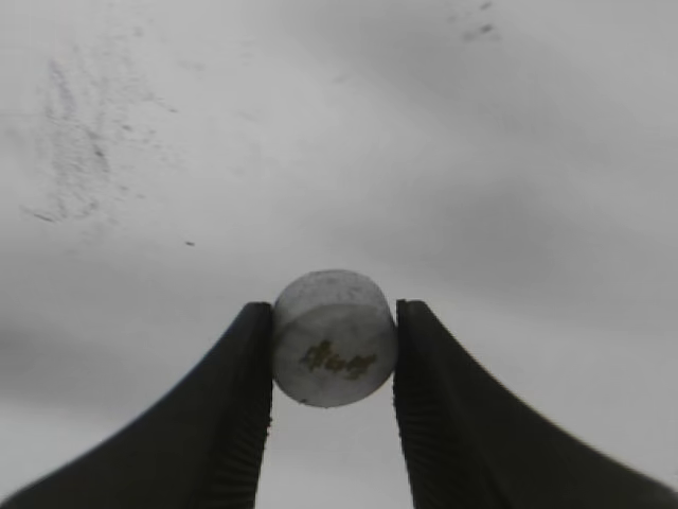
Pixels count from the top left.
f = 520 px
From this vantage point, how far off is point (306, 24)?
210 millimetres from the camera.
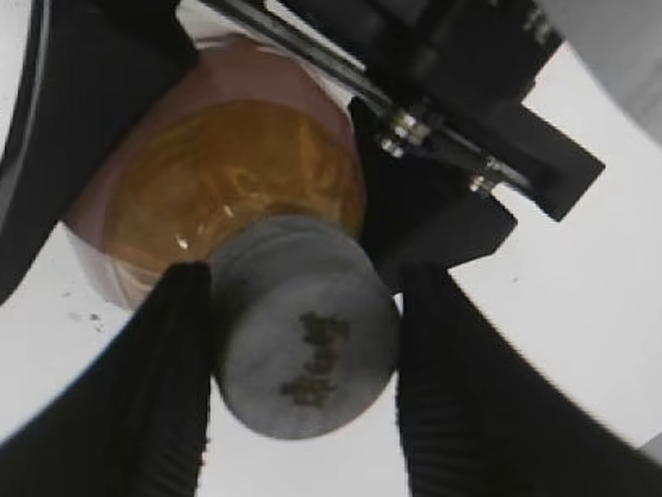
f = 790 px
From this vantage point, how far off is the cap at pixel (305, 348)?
110 millimetres from the camera.
